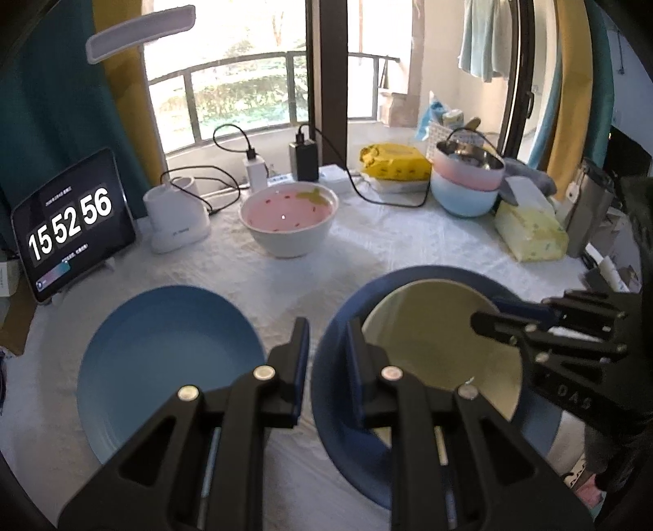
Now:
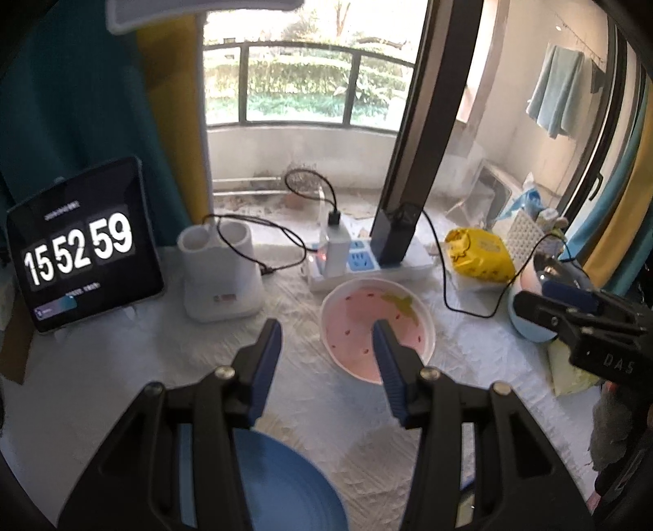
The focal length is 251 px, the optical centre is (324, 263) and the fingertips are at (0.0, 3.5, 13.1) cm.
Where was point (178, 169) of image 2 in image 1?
[140, 151]
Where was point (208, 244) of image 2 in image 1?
[165, 192]
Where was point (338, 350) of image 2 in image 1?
[260, 228]
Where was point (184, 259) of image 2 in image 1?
[149, 209]
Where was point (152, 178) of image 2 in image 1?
[122, 160]
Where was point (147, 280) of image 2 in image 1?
[123, 233]
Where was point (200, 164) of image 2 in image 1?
[155, 146]
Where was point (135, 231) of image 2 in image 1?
[113, 198]
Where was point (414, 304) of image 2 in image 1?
[322, 192]
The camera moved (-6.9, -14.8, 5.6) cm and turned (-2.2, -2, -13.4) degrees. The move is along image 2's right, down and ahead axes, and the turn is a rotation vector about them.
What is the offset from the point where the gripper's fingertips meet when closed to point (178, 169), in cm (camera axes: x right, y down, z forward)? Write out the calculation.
Same point in image 1: (140, 151)
Lens distortion: too large to triangulate
Depth: about 23.6 cm
Right of the camera: about -16.7 cm
Down from the camera: about -10.7 cm
From the fingertips = (right, down, depth) - fingertips = (-16.7, -10.7, 23.6) - (0.0, 3.5, 13.1) = (-16.7, -14.2, 10.5) cm
Between the fingers? no
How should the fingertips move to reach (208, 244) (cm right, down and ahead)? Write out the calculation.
Same point in image 1: (165, 192)
Lens distortion: too large to triangulate
Depth: about 25.7 cm
Right of the camera: about -12.9 cm
Down from the camera: about -2.1 cm
From the fingertips = (right, down, depth) - fingertips = (-12.9, -2.1, 25.7) - (0.0, 3.5, 13.1) = (-12.9, -5.6, 12.6) cm
Between the fingers? no
